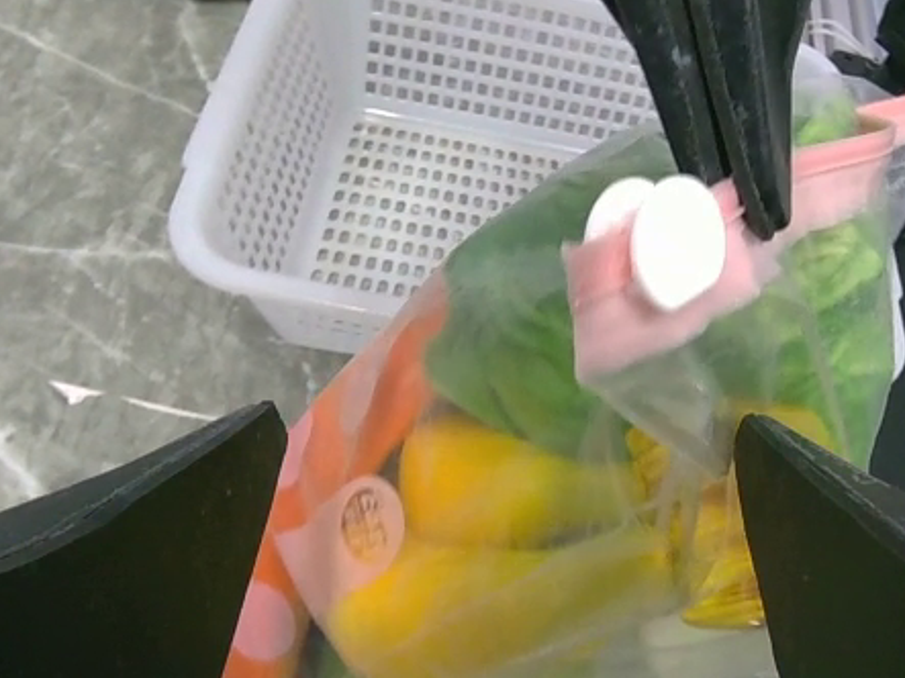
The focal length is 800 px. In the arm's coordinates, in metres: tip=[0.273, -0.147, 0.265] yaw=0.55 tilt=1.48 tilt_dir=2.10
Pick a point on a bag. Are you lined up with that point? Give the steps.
Bag: pixel (505, 587)
Going straight down, the gripper lands at: (486, 493)
Error right in the image ≈ 0.007 m
Error up in the image ≈ -0.016 m
Image right, in the arm's axes = (cos(yaw), sin(yaw)) = (cos(0.55), sin(0.55)) = (0.853, 0.523)
Image up, in the arm's axes = (-sin(yaw), cos(yaw)) = (-0.523, 0.853)
Move = error right · image right + error up · image up = 0.007 · (0.853, 0.523) + (-0.016) · (-0.523, 0.853) = (0.014, -0.010) m
Target = tip + move = (0.273, -0.147) + (0.014, -0.010) = (0.287, -0.157) m
Distance to move = √(0.014² + (-0.010)²) = 0.017 m
Lined up (within 0.02 m)? 0.017 < 0.02, so yes
